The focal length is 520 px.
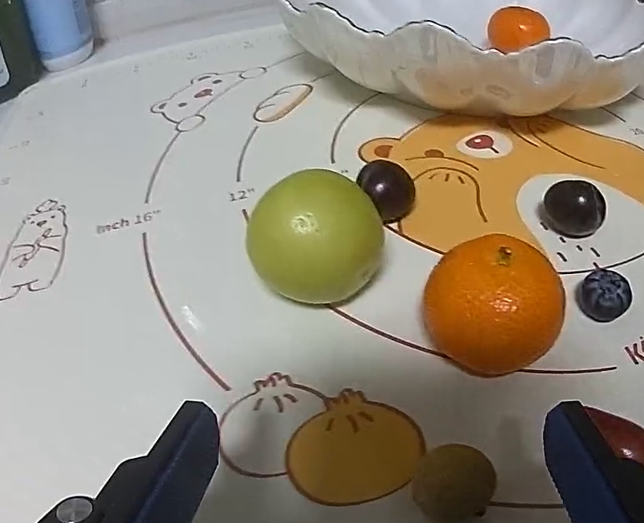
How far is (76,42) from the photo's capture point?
42.6 centimetres

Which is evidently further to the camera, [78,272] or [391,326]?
[78,272]

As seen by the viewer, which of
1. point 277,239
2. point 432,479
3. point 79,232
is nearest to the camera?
point 432,479

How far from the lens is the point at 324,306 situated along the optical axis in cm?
19.4

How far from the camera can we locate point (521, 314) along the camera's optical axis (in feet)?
0.470

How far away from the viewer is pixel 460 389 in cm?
16.2

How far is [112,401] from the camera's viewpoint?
0.558ft

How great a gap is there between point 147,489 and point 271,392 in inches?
3.61

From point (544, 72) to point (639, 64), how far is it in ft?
0.202

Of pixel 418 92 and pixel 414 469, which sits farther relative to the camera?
pixel 418 92

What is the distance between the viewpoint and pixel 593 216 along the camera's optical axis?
197 millimetres

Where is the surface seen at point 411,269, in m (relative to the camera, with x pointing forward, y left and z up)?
(0.204, -0.036, -0.003)

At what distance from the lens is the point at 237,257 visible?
0.715 feet

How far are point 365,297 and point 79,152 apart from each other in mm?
223

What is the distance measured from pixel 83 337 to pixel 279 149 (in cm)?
14.5

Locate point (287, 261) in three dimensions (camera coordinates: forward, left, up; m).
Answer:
(0.169, 0.011, 0.000)

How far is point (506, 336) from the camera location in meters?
0.144

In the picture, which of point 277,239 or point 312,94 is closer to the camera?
point 277,239

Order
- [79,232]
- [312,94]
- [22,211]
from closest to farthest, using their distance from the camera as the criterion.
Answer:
[79,232], [22,211], [312,94]

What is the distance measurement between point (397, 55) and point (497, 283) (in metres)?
0.144

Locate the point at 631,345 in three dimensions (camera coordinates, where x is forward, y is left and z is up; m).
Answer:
(0.165, -0.115, -0.031)

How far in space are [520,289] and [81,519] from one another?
5.06 inches

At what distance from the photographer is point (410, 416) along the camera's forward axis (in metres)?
0.157
